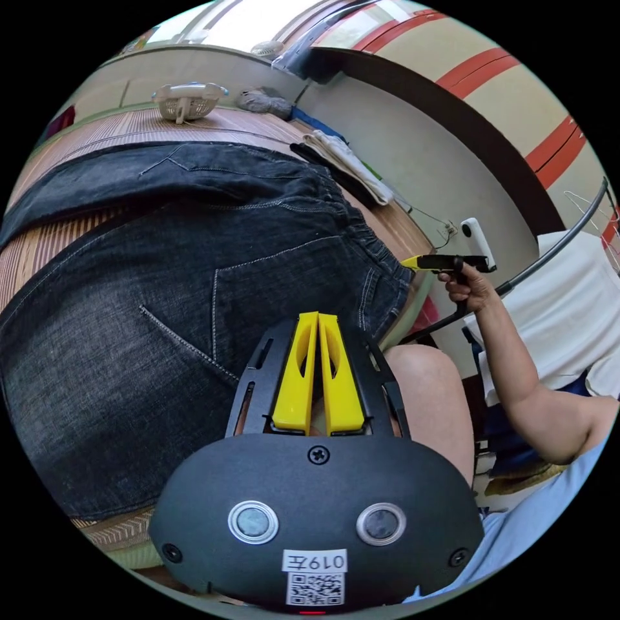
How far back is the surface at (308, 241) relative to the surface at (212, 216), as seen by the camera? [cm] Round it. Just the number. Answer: 7
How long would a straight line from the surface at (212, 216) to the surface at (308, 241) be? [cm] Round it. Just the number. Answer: 15
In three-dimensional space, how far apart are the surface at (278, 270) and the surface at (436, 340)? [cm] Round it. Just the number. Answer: 191
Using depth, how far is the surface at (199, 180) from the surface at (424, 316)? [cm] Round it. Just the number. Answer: 128
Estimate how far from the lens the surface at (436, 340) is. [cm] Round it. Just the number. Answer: 161
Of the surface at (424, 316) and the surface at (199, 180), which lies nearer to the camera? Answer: surface at (199, 180)
